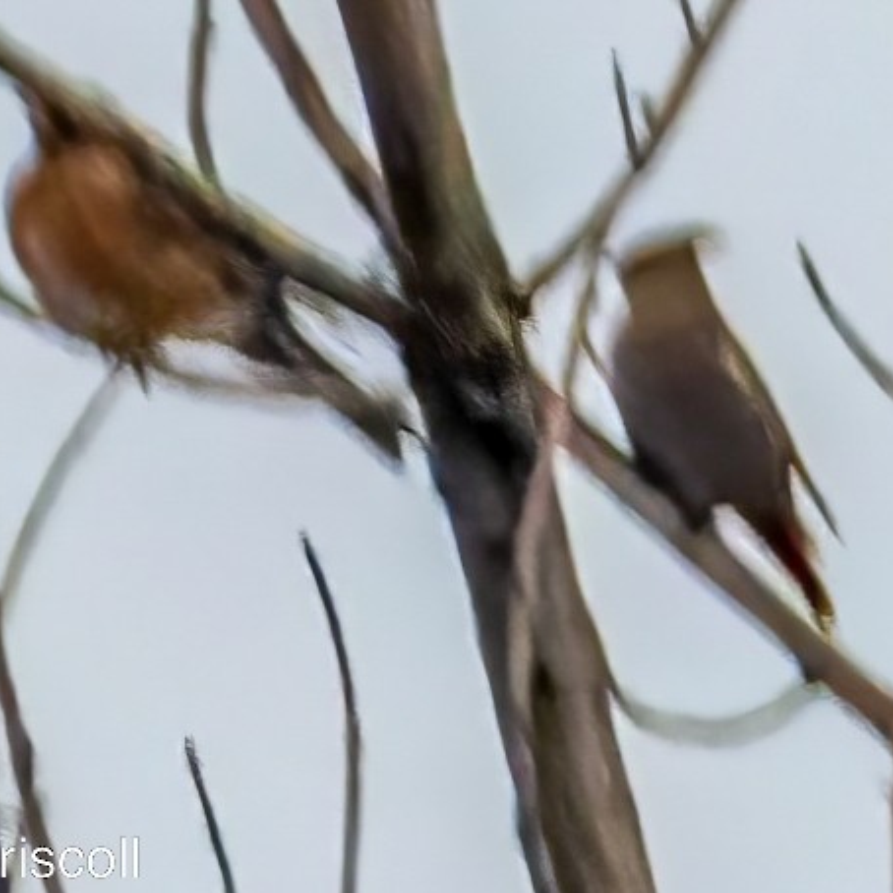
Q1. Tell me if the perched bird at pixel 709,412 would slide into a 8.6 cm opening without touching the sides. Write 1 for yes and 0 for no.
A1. 1

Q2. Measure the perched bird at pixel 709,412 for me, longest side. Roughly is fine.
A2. 17 cm

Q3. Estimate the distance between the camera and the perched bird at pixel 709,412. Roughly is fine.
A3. 89 cm

